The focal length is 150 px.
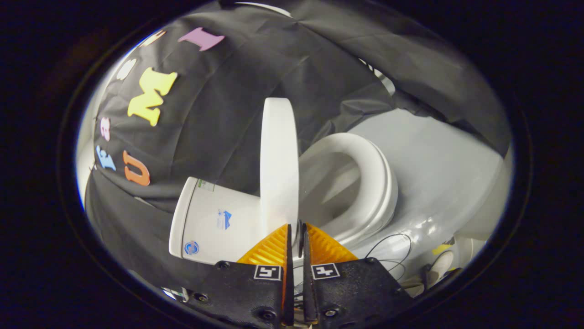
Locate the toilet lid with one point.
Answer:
(279, 160)

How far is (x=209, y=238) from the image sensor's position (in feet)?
1.145

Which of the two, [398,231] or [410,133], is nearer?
[398,231]

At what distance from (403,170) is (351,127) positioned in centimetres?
51.9

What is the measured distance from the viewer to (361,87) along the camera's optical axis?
70.9 centimetres

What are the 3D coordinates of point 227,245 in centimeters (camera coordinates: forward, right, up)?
(36.8, -22.0, -29.2)

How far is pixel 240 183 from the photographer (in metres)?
1.160

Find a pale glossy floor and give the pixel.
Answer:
(438, 183)

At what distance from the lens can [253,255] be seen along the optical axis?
8.1 centimetres

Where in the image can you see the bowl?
[329, 192]

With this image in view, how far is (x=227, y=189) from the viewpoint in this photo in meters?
0.557

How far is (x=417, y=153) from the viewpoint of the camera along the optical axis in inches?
19.05

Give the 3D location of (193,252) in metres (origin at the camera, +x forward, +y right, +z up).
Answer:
(0.271, -0.303, -0.290)

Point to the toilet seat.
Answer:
(372, 183)

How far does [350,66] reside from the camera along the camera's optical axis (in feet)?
1.846

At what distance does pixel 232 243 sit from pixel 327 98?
3.229 ft

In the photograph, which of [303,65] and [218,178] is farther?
[218,178]

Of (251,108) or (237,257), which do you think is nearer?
(237,257)

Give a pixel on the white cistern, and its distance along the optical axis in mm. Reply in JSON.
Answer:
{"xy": [219, 224], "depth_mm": 415}

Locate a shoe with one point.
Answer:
(438, 264)

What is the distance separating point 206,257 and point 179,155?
2.762 ft

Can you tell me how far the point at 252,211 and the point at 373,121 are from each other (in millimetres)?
849

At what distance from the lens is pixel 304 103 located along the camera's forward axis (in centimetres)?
85.2
